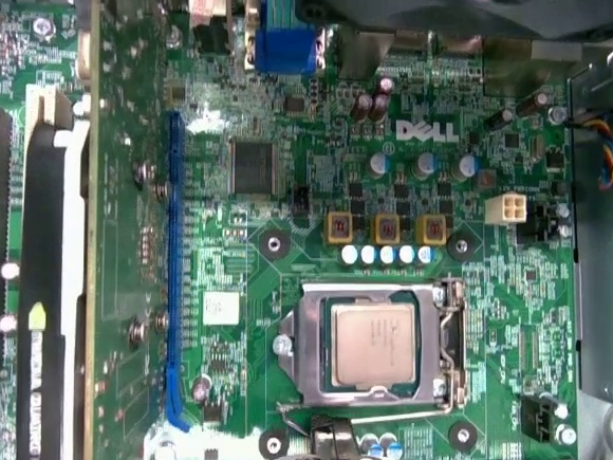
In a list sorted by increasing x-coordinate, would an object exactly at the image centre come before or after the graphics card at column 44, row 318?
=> after
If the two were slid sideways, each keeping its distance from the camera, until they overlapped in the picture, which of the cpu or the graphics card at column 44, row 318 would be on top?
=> the graphics card
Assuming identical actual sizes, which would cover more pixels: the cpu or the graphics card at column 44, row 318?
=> the graphics card
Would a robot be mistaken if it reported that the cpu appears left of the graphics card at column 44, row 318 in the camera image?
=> yes
